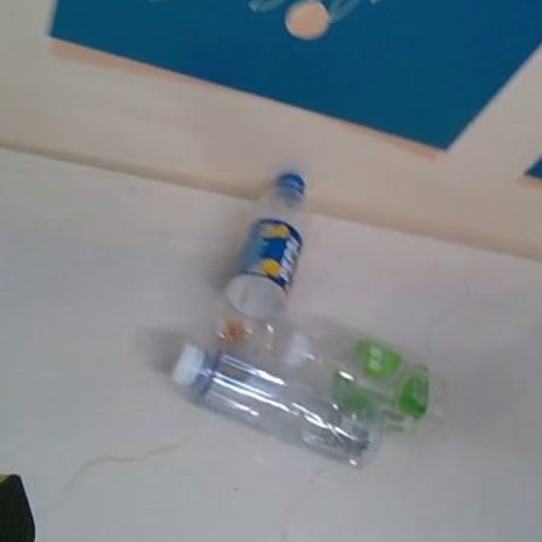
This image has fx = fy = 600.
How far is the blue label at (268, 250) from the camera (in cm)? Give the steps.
True size ~ 5.0 cm
Edge pixels: (245, 243), (296, 260)
Apparent size = sqrt((296 - 245)**2 + (260 - 243)**2) = 54 px
Distance = focal length * true size / apparent size = 600 * 5.0 / 54 = 55.6 cm
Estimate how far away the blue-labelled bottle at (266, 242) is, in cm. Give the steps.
True size ~ 5.0 cm
Edge pixels: (249, 236), (299, 255)
Apparent size = sqrt((299 - 249)**2 + (255 - 236)**2) = 53 px
Distance = focal length * true size / apparent size = 600 * 5.0 / 53 = 56.6 cm
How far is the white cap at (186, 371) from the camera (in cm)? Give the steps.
True size ~ 3.2 cm
Edge pixels: (180, 385), (197, 347)
Apparent size = sqrt((197 - 180)**2 + (385 - 347)**2) = 42 px
Distance = focal length * true size / apparent size = 600 * 3.2 / 42 = 45.7 cm
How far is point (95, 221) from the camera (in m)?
0.549
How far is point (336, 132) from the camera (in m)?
0.619
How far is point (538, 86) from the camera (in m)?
0.622
